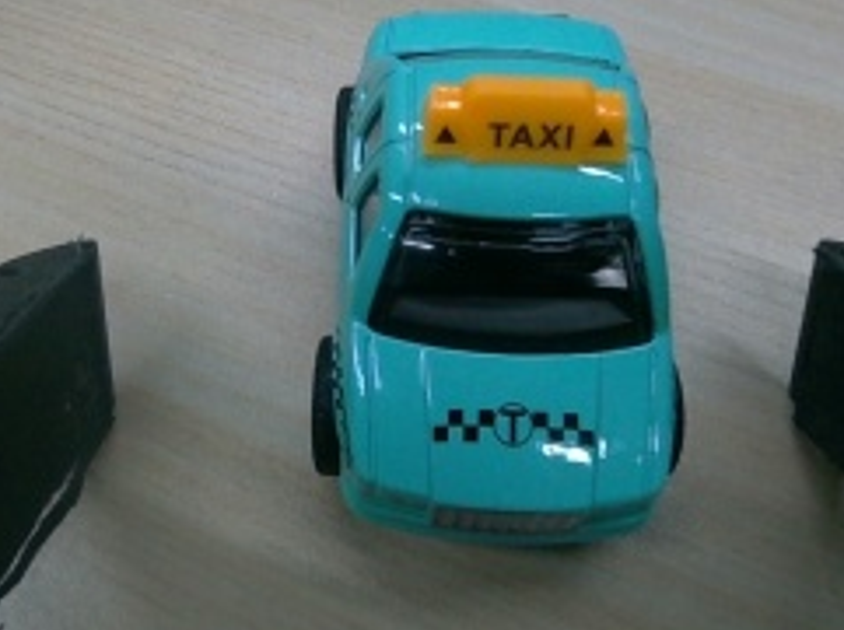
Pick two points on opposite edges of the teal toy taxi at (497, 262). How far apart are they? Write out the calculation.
Actual size ~ 6.3 cm
Endpoints: (497, 15), (497, 540)
Size in pixels = 540 - 15 = 525 px
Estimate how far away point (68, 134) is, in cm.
12.0
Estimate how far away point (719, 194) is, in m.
0.11
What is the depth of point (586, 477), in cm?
7.4
